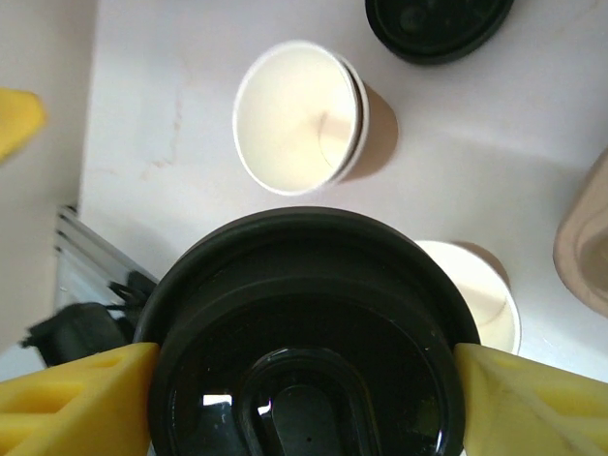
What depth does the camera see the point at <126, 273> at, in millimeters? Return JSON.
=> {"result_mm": 517}
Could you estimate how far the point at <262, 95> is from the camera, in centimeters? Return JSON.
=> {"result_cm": 24.3}
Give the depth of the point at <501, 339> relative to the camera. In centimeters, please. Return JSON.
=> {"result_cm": 26.4}
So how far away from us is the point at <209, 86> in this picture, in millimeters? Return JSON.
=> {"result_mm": 400}
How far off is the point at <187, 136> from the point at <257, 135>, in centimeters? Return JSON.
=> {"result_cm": 20.4}
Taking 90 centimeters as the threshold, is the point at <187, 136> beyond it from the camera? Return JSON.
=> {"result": false}
